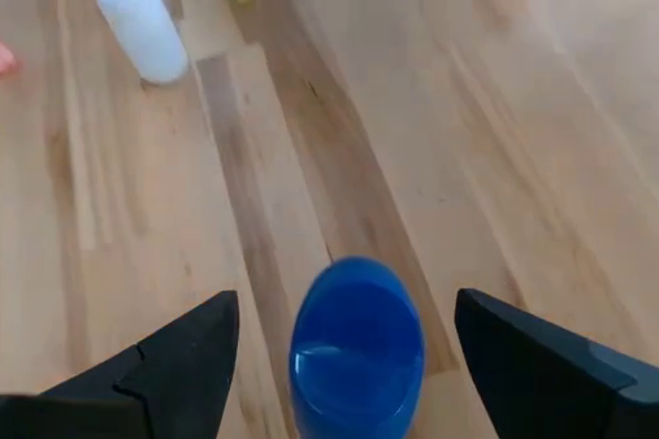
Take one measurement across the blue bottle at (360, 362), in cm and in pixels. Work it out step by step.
Actual size ≈ 3.8 cm
Opposite edges: (290, 362), (423, 362)
Size in the image = 423 − 290 = 133 px
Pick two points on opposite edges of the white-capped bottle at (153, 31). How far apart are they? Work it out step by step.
Actual size ≈ 3.3 cm
Opposite edges: (122, 47), (172, 22)
Size in the image = √((172 − 122)² + (47 − 22)²) = 56 px
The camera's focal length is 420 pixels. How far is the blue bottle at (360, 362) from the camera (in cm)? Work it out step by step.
Depth = focal length × actual size ÷ size in the image = 420 × 3.8 ÷ 133 = 12.0 cm
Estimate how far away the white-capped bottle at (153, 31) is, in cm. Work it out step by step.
Depth = focal length × actual size ÷ size in the image = 420 × 3.3 ÷ 56 = 24.8 cm
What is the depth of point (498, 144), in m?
0.25
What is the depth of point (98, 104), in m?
0.27
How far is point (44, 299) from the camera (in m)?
0.23
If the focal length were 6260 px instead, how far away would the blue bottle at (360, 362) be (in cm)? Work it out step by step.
Depth = focal length × actual size ÷ size in the image = 6260 × 3.8 ÷ 133 = 178.9 cm
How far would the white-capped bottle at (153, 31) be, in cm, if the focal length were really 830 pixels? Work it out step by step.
Depth = focal length × actual size ÷ size in the image = 830 × 3.3 ÷ 56 = 48.9 cm
